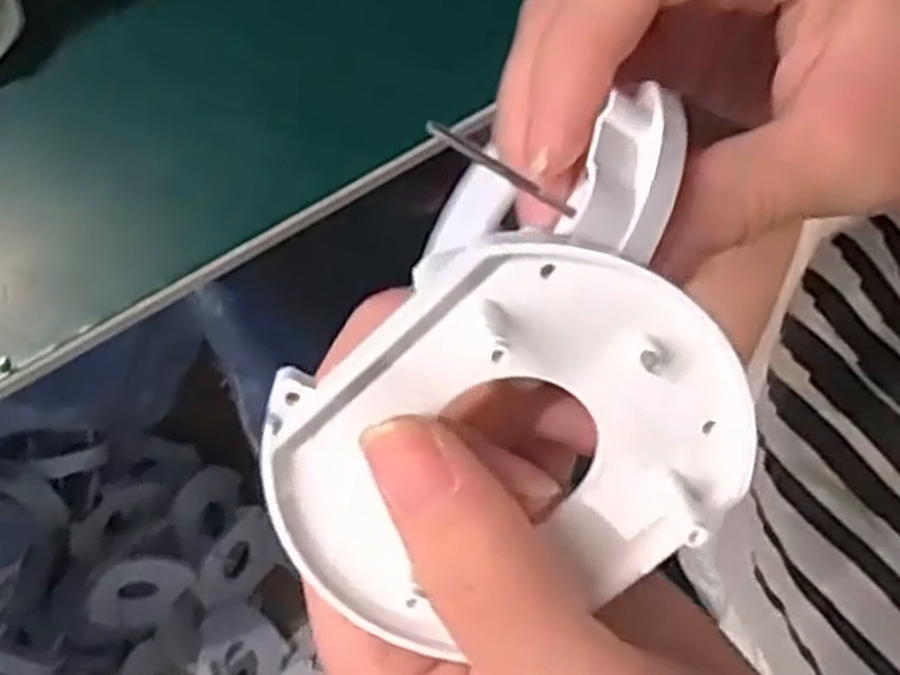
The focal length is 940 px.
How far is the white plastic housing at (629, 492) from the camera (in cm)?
14.2
